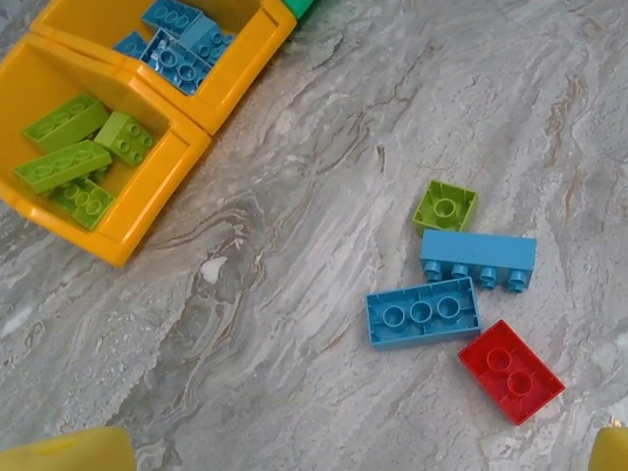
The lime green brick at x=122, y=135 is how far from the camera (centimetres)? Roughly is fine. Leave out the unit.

37

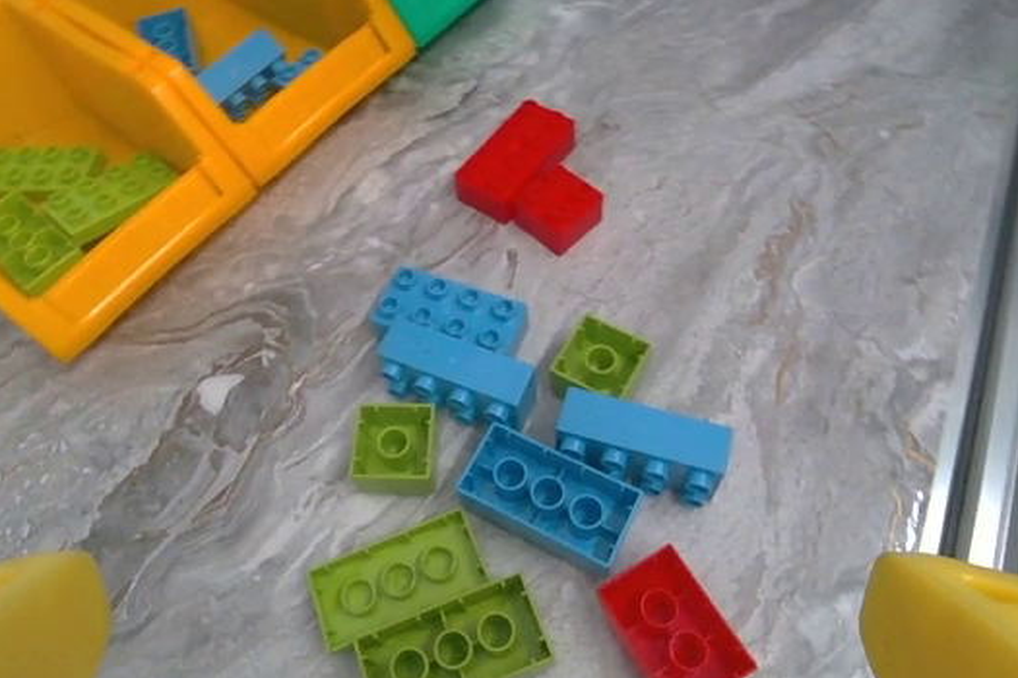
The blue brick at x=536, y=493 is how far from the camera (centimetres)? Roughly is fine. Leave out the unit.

29

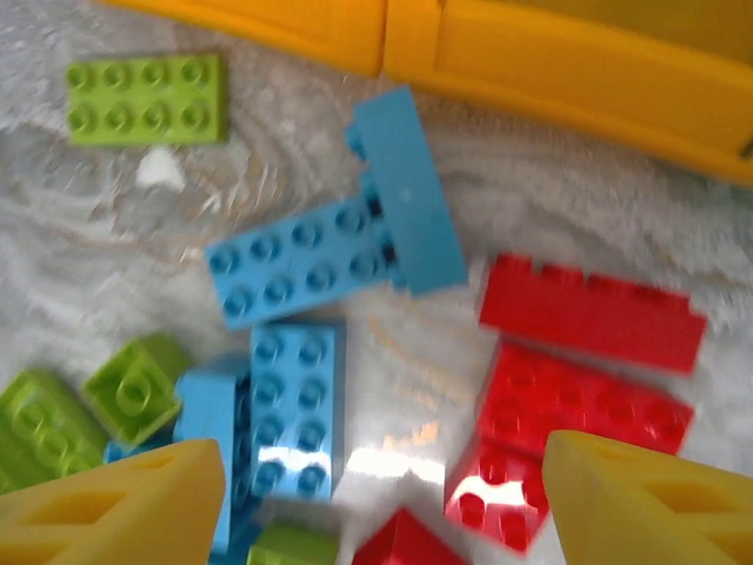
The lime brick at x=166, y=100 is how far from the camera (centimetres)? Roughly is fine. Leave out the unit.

17

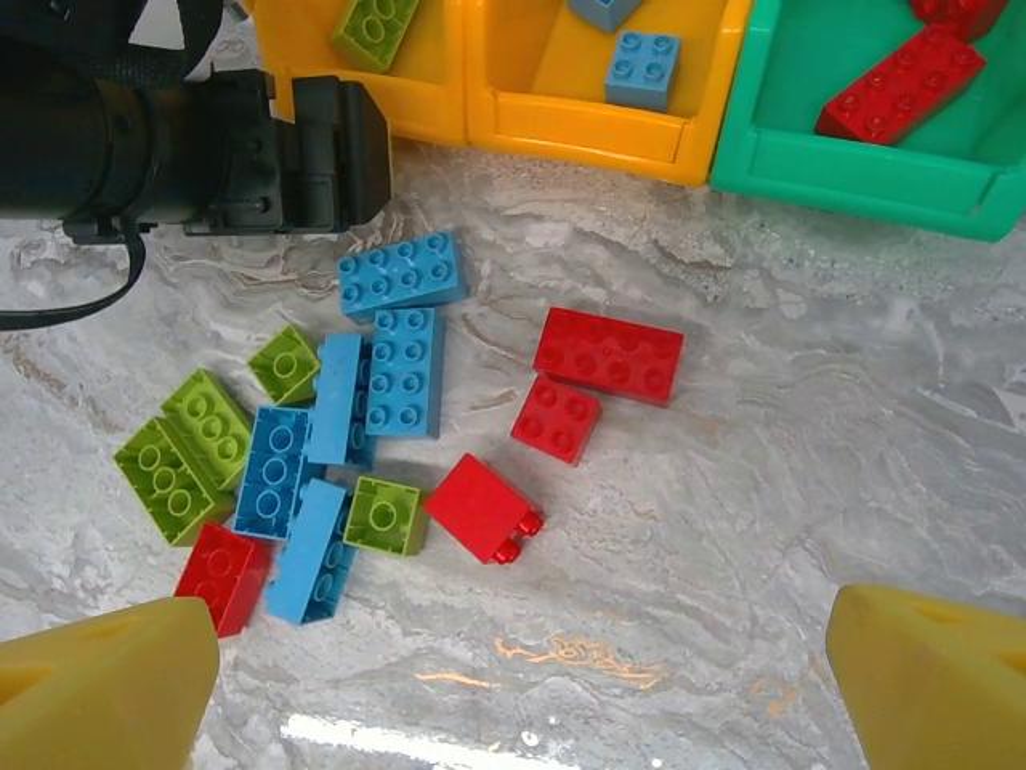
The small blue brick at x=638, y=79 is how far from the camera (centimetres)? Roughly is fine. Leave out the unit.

31

